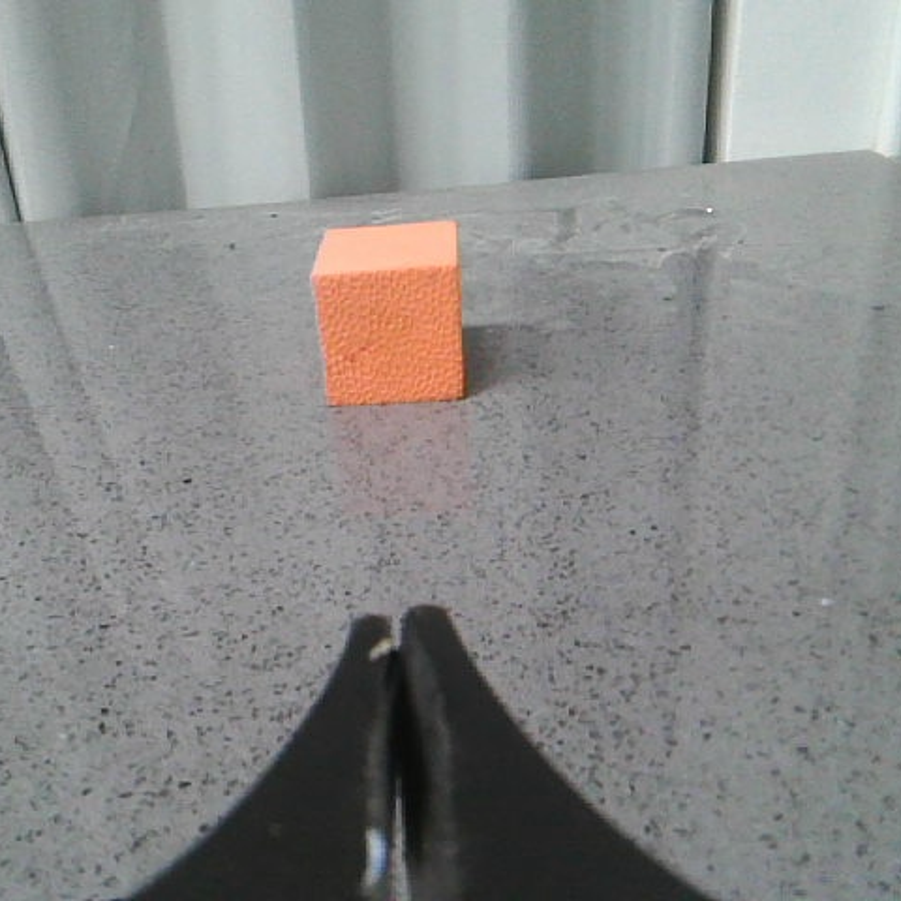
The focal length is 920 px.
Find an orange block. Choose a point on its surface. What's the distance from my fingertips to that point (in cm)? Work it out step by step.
Where the fingertips would meet: pixel (419, 682), depth ≈ 11.7 cm
Orange block: pixel (387, 280), depth ≈ 36.9 cm
Ahead = object depth - fingertip depth = 36.9 - 11.7 = 25.2 cm
Right of the fingertips ≈ -0.6 cm
Down from the fingertips ≈ -9.1 cm
Distance = √(ahead² + right² + down²) = √(25.2² + (-0.6)² + (-9.1)²) = 26.8 cm
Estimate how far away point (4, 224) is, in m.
0.719
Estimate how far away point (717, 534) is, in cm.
29.4
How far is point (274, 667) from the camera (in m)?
0.256
